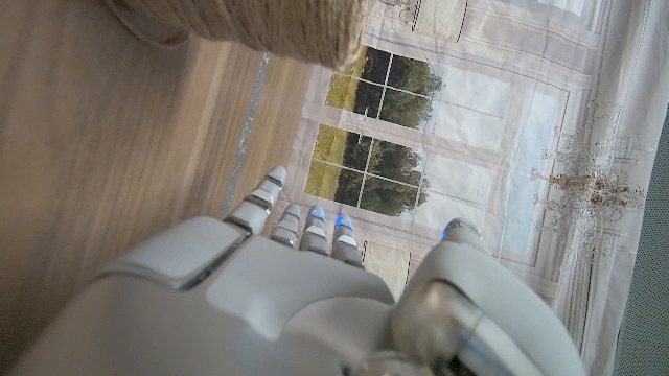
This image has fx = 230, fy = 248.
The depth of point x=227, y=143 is 22.7 centimetres.
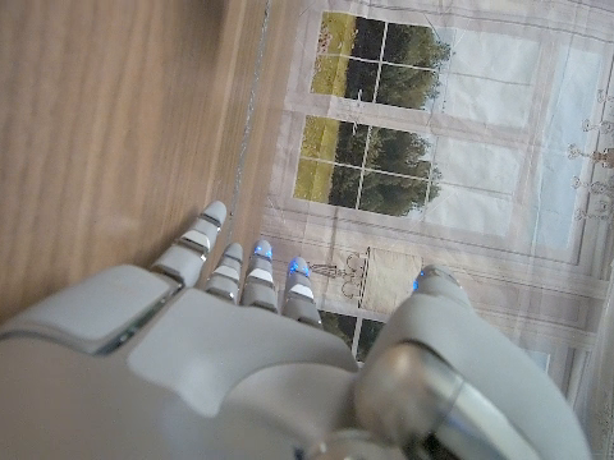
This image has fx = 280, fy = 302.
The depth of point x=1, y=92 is 6.2 centimetres.
